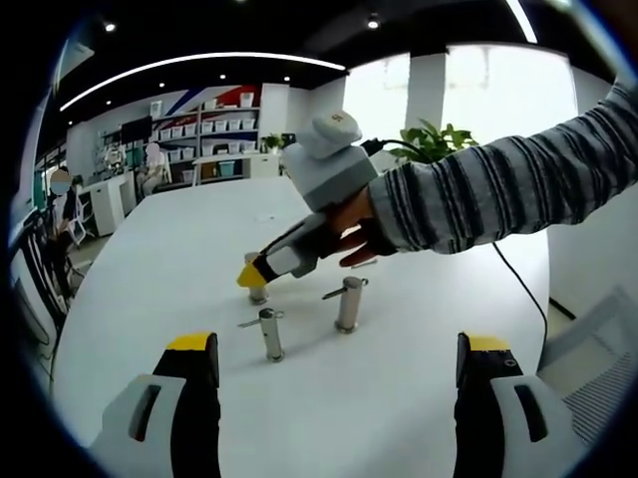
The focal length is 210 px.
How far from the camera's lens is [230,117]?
4003 mm

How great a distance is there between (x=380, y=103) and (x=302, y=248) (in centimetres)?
406.2

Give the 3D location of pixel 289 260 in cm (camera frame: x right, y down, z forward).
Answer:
(-3.7, 1.4, 18.2)

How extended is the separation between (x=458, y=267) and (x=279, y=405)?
38.1 cm

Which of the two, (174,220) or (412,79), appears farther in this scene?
(412,79)

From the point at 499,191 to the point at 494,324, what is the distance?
7.95 inches

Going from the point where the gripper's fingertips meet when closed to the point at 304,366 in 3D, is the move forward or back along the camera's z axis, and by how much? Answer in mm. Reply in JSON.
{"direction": "forward", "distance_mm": 58}

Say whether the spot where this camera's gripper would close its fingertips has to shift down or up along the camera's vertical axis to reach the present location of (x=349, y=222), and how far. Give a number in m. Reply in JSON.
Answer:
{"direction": "up", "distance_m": 0.076}

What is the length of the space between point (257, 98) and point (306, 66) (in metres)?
1.503

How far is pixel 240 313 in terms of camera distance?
0.226 m

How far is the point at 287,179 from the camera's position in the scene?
3.233ft

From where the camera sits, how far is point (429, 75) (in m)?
2.043

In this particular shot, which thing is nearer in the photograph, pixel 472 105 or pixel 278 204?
pixel 278 204

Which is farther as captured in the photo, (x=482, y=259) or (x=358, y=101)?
(x=358, y=101)

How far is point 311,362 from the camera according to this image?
0.587 feet

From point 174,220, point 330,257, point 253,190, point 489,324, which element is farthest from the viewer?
point 253,190

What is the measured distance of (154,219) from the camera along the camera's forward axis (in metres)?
0.455

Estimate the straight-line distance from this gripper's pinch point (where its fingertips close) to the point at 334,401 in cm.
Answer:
8.0

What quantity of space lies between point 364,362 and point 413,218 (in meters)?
0.143

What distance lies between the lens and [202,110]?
11.469 ft

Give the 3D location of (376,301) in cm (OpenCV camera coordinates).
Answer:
(5.8, 7.6, 26.8)

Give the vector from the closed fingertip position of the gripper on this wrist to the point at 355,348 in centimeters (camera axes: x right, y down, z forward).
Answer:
(2.0, 4.9, 8.4)

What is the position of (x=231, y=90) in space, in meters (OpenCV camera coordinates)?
(-2.581, -3.953, 3.902)

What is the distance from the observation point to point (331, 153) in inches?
5.97

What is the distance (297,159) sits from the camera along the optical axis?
0.161m

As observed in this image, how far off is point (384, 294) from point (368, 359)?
0.369ft

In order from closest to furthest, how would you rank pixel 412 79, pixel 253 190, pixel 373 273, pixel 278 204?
pixel 373 273
pixel 278 204
pixel 253 190
pixel 412 79
